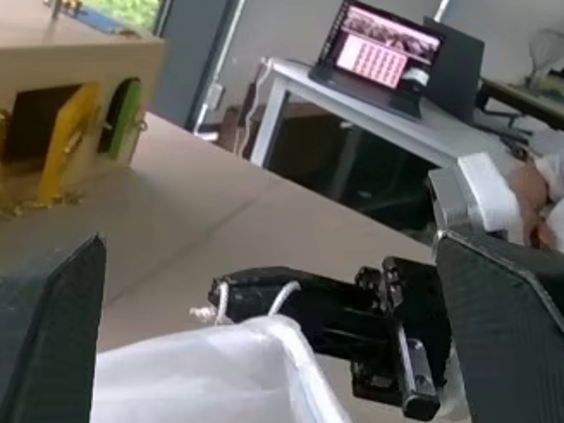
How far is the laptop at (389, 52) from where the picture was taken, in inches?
approximately 70.2 in
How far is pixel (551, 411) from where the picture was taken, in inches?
approximately 2.9 in
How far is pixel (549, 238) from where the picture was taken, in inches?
approximately 48.6 in
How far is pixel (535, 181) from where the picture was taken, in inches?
approximately 52.1 in
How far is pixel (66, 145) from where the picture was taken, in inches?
approximately 17.7 in
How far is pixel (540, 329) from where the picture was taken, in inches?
approximately 3.0 in
